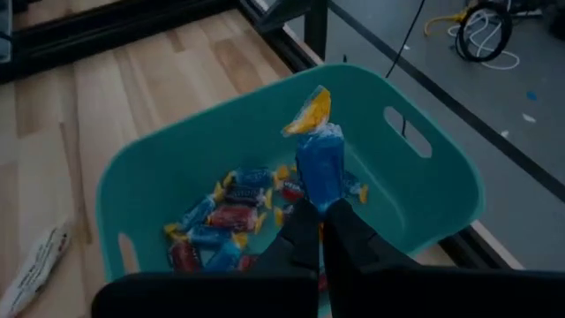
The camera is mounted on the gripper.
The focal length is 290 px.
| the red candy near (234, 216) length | 3.8 centimetres. |
